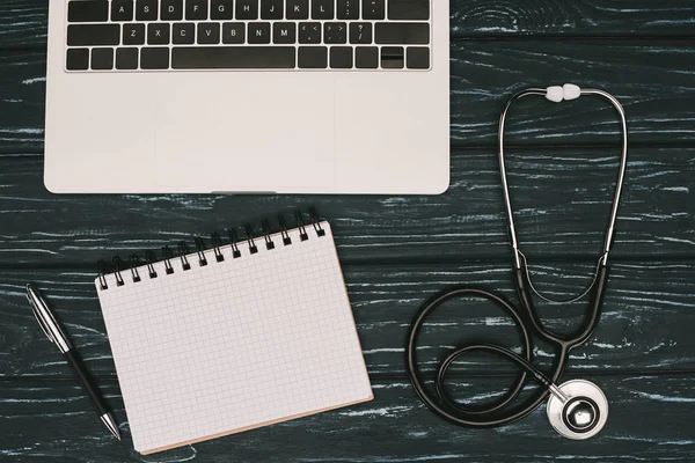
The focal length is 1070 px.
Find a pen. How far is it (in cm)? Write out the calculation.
Pixel: (68, 353)
Endpoints: (27, 285), (119, 439)
Size in pixels = √((119 − 27)² + (439 − 285)²) = 179 px
Real size ≈ 13.6 cm
Distance from the camera = focal length × real size / size in pixels = 1070 × 13.6 / 179 = 81.3 cm
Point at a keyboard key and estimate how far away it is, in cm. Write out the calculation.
Pixel: (233, 57)
Endpoints: (172, 58), (295, 58)
Size in pixels = 295 − 172 = 123 px
Real size ≈ 9.2 cm
Distance from the camera = focal length × real size / size in pixels = 1070 × 9.2 / 123 = 80.0 cm
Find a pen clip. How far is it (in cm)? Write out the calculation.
Pixel: (37, 317)
Endpoints: (27, 287), (53, 343)
Size in pixels = √((53 − 27)² + (343 − 287)²) = 62 px
Real size ≈ 4.7 cm
Distance from the camera = focal length × real size / size in pixels = 1070 × 4.7 / 62 = 81.1 cm
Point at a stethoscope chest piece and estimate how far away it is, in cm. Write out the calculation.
Pixel: (577, 409)
Endpoints: (549, 399), (606, 419)
Size in pixels = √((606 − 549)² + (419 − 399)²) = 60 px
Real size ≈ 4.4 cm
Distance from the camera = focal length × real size / size in pixels = 1070 × 4.4 / 60 = 78.5 cm
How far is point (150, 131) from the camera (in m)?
0.789
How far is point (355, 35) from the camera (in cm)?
79.1
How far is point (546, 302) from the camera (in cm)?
80.6
